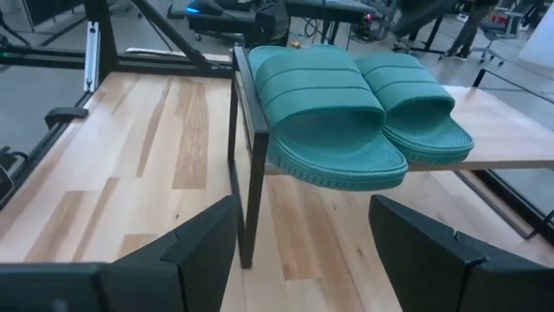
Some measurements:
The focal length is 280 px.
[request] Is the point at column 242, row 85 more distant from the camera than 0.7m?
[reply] No
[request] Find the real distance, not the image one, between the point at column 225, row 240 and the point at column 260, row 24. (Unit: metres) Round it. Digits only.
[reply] 0.68
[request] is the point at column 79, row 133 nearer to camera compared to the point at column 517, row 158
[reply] No
